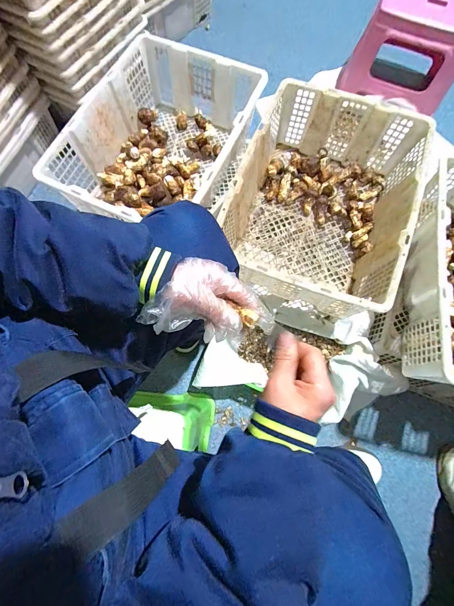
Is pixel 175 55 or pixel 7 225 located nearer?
pixel 7 225

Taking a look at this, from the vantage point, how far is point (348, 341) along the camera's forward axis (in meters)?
0.713

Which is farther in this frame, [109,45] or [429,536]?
[109,45]

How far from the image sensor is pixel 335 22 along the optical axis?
157.4cm

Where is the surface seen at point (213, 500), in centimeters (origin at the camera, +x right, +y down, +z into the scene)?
(-1.2, 17.0, 25.8)

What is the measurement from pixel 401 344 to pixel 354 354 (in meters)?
0.096

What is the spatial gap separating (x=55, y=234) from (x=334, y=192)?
2.039ft

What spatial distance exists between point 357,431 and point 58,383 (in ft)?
2.392

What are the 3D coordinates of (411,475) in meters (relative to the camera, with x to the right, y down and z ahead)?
(0.429, 0.403, 0.715)

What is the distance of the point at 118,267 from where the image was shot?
0.292 metres

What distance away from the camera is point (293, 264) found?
2.311 ft

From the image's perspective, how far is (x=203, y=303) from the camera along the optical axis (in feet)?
1.081

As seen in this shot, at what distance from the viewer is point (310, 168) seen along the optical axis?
2.358 ft

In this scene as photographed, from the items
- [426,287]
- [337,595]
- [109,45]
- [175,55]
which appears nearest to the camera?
[337,595]

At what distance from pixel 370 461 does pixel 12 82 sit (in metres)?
1.333

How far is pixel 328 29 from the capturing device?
1.597 metres

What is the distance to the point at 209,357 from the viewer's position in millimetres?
732

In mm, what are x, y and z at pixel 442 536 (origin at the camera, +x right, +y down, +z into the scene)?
(453, 492, 650)

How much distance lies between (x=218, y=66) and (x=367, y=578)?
92.5 centimetres

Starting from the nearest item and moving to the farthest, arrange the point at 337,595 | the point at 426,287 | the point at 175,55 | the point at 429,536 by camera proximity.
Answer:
the point at 337,595
the point at 426,287
the point at 429,536
the point at 175,55

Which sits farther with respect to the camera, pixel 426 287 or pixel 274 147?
pixel 274 147

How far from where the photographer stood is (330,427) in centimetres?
75.9

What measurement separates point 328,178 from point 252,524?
735 millimetres
